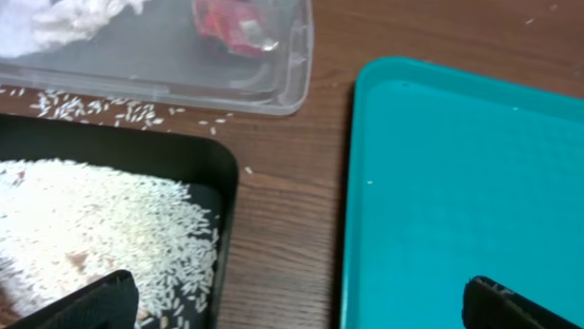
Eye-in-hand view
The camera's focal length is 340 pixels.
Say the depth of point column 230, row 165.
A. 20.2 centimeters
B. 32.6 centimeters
A
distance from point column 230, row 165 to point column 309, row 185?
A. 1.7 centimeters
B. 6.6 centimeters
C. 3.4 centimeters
B
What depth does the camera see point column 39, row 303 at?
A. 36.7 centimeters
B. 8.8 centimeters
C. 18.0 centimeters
C
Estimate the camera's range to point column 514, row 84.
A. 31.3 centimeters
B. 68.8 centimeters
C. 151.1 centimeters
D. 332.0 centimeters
A
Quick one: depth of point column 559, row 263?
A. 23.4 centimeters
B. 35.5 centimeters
A
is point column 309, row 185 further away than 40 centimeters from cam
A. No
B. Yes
A
